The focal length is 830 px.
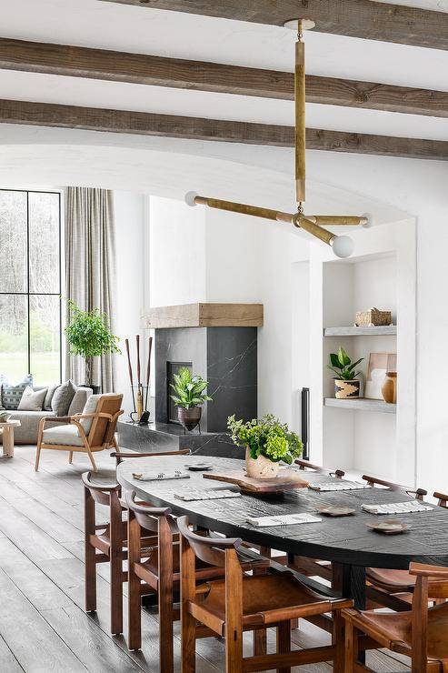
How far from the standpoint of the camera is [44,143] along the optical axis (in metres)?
5.14

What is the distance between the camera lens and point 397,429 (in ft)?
20.7

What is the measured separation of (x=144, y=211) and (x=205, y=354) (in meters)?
4.40

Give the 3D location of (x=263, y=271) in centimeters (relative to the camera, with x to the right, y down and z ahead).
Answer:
(45, -75, 948)

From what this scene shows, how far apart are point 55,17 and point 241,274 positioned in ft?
19.9

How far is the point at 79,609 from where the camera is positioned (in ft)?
13.5

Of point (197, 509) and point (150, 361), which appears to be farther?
point (150, 361)

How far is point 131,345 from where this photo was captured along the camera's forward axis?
12.7 metres

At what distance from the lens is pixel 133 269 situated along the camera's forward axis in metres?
12.8

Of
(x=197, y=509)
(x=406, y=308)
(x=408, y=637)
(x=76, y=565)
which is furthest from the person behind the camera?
(x=406, y=308)

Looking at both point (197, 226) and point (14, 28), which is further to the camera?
point (197, 226)

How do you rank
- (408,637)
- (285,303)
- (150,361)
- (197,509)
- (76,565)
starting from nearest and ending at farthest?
(408,637) → (197,509) → (76,565) → (285,303) → (150,361)

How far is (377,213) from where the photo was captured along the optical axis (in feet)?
20.7

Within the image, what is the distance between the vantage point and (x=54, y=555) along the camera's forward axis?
5.18 metres

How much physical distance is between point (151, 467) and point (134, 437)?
604 cm

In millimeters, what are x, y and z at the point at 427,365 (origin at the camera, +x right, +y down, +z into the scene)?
(1510, 212, 6125)

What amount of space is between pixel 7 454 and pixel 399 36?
7.60 metres

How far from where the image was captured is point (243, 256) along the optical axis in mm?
9562

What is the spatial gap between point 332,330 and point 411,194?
1.64 meters

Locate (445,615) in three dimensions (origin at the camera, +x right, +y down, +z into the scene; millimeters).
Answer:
(714, 896, 2656)

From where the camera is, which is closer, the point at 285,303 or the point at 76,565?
the point at 76,565

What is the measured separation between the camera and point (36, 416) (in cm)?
1088

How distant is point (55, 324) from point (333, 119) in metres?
8.26
